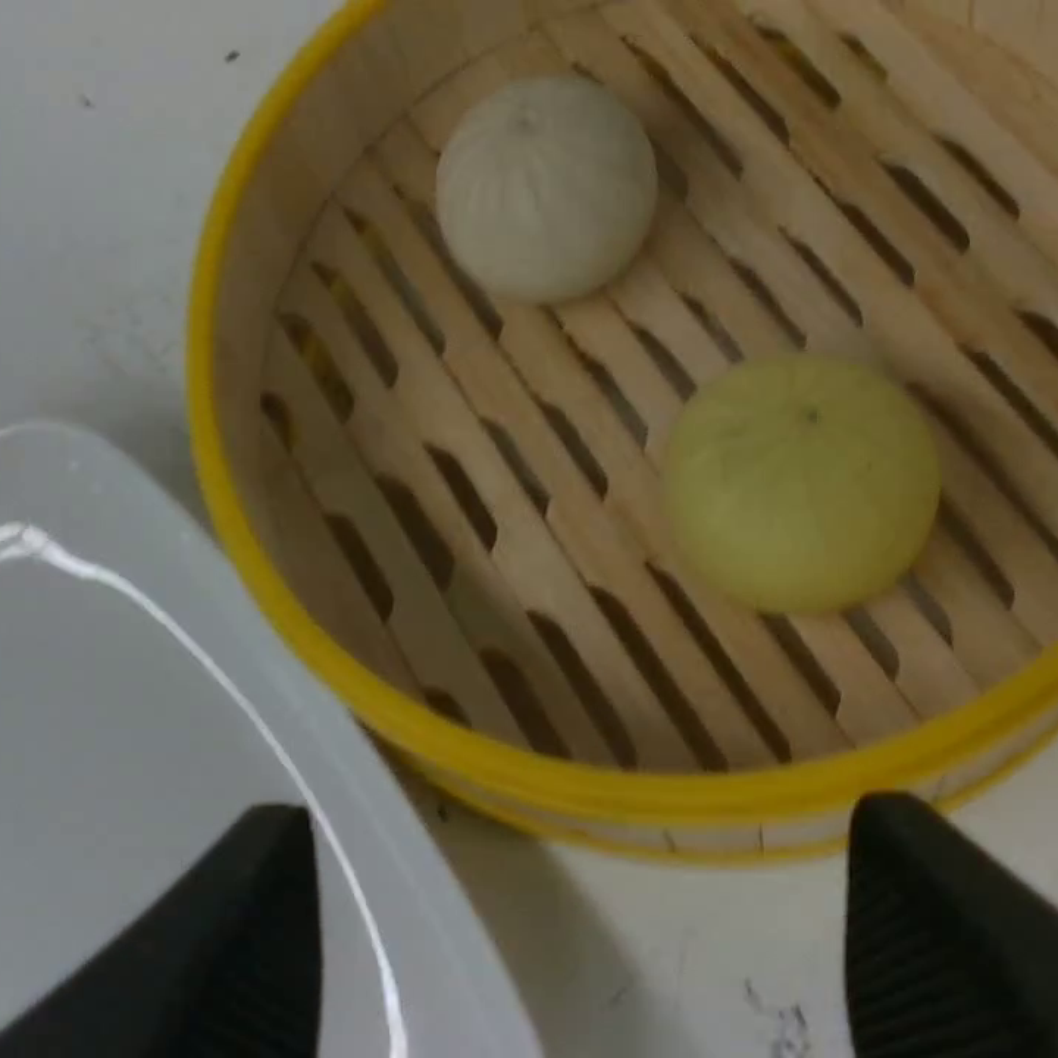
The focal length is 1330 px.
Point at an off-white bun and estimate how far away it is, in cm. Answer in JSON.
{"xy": [547, 190], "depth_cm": 30.1}
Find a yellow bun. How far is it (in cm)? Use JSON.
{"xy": [798, 481], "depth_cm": 26.3}
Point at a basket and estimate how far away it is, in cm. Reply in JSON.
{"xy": [732, 779], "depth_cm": 23.6}
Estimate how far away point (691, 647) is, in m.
0.287
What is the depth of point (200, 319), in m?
0.301
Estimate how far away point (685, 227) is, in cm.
32.8
